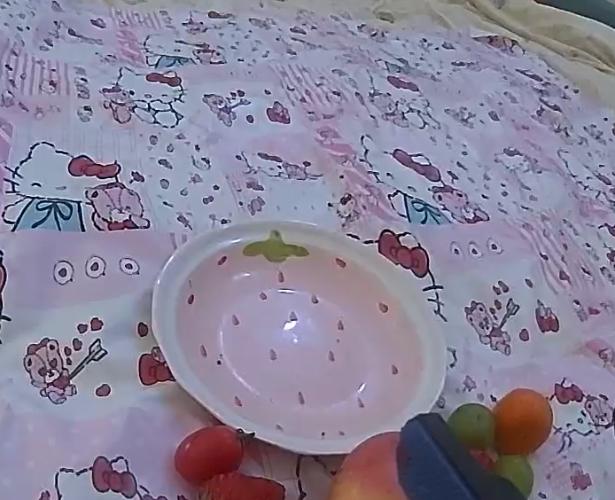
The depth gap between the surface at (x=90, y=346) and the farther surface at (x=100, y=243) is 5.4 cm.
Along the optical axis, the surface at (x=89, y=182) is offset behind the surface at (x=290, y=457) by 11.3 cm.
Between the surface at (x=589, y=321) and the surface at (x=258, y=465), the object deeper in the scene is the surface at (x=589, y=321).
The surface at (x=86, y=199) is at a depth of 37.9 cm.
